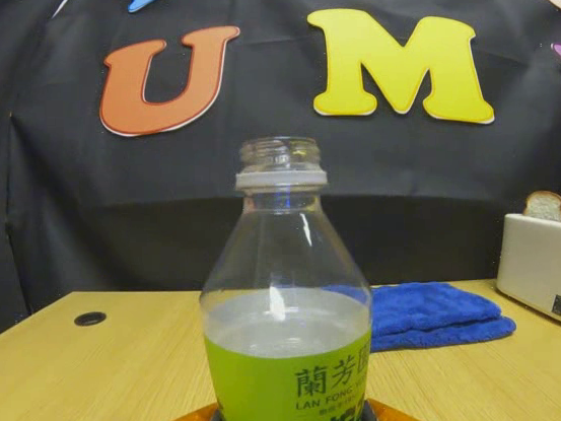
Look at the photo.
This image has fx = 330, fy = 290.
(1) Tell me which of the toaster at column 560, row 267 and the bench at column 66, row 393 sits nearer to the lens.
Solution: bench
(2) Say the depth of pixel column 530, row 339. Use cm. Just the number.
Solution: 27.5
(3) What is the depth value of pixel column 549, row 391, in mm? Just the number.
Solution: 170
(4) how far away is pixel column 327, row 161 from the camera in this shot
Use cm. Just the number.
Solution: 51.1
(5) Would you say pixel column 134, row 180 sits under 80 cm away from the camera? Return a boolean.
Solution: True
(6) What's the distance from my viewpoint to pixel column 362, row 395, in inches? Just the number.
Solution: 3.7
